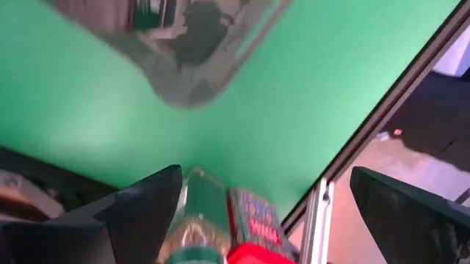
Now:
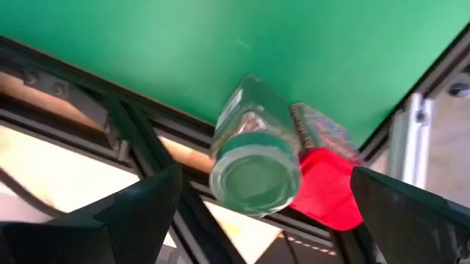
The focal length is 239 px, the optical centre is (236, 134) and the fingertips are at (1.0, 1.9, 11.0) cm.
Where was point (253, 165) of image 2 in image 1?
out of view
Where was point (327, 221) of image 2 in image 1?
out of view
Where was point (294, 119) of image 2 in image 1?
[230, 209]
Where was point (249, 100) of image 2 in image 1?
[191, 210]
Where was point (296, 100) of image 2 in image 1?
[234, 183]
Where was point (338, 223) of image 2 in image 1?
out of view
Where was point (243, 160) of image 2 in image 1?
out of view
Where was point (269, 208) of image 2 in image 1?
out of view
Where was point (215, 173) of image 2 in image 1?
out of view
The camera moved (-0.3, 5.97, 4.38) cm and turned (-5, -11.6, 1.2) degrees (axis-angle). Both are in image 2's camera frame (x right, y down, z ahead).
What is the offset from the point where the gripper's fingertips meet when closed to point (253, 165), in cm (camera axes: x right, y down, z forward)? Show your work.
Match in image 1: out of view, so can't triangulate
Estimated depth ≈ 11.3 cm
Right of the camera = (x - centre x) · depth / focal length = (253 - 236) · 11.3 / 239 = 0.8 cm
Down from the camera = (y - centre y) · depth / focal length = (165 - 134) · 11.3 / 239 = 1.5 cm
From the fingertips = (right, down, depth) - fingertips = (0.8, 1.5, 11.3) - (1.0, 1.9, 11.0) = (-0.2, -0.4, 0.3) cm
Is that point where the fingertips would close? yes
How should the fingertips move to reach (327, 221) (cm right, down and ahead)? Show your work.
Match in image 1: out of view, so can't triangulate
Estimated depth ≈ 16.5 cm
Right of the camera = (x - centre x) · depth / focal length = (327 - 236) · 16.5 / 239 = 6.3 cm
Down from the camera = (y - centre y) · depth / focal length = (221 - 134) · 16.5 / 239 = 6.0 cm
From the fingertips = (right, down, depth) - fingertips = (6.3, 6.0, 16.5) - (1.0, 1.9, 11.0) = (5.3, 4.1, 5.5) cm
Is that point where the fingertips would close? no
